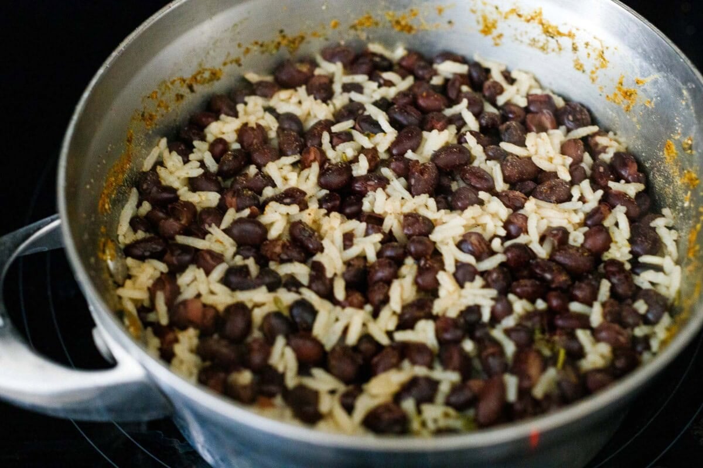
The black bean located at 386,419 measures 1.0 cm across.
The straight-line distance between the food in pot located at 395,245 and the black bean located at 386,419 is 7.2 cm.
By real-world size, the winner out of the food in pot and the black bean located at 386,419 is the food in pot.
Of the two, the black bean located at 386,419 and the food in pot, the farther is the food in pot.
